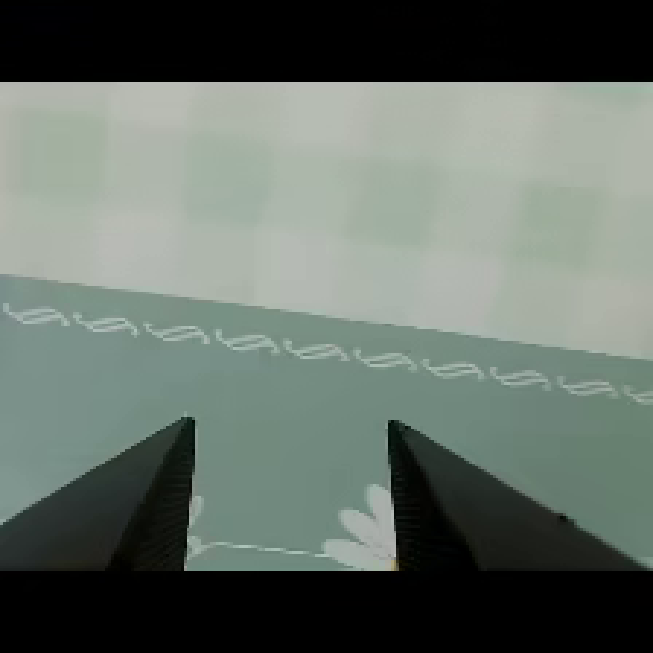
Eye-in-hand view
(1) What's the camera's distance to the spot at pixel (642, 281)?
a) 20.0 centimetres
b) 33.6 centimetres
Solution: b)
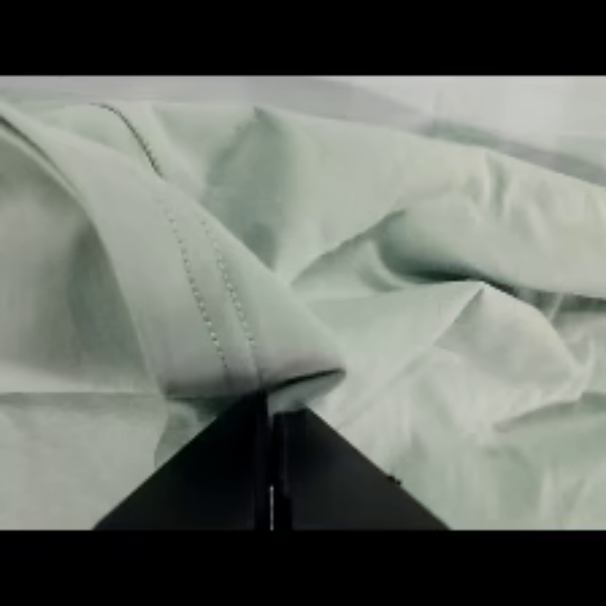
(2) What's the camera's distance to the spot at pixel (555, 152)?
a) 55.6 centimetres
b) 109.5 centimetres
c) 28.2 centimetres
Solution: c)
